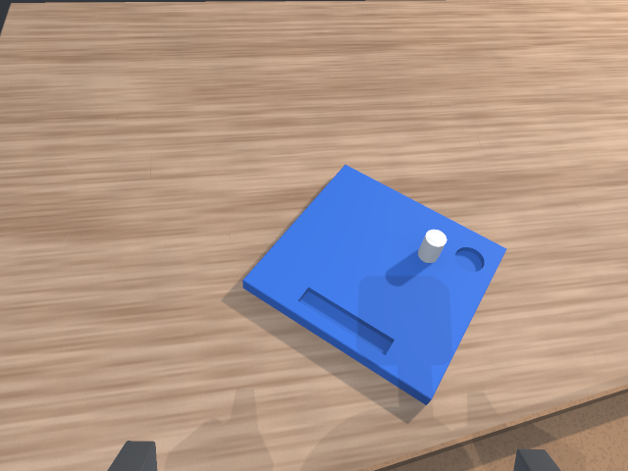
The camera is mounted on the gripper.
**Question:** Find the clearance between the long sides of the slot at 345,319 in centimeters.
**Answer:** 1

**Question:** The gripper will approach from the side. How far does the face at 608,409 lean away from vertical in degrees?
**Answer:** 90

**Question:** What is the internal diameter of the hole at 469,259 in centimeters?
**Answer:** 2

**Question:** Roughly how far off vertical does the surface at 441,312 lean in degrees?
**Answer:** 90

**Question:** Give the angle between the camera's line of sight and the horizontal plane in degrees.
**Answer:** 54

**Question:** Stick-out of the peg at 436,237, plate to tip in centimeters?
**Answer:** 2

